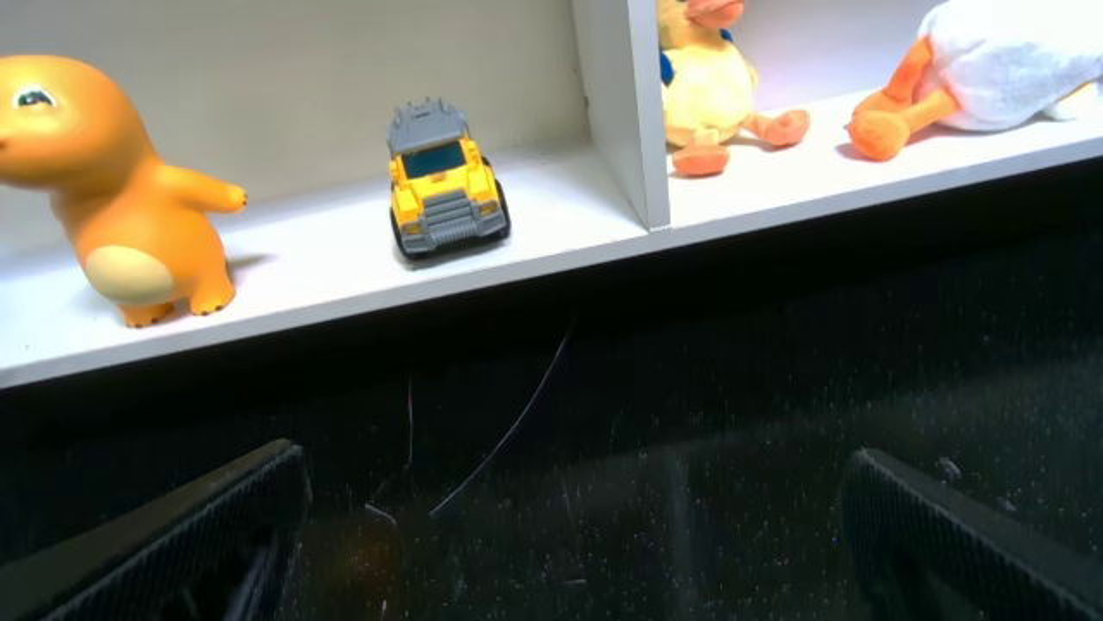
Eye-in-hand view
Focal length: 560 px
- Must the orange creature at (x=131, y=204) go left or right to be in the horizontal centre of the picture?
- Right.
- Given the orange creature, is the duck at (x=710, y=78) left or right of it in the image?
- Right.
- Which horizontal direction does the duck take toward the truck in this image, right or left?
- Left.
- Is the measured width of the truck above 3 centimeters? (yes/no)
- Yes.
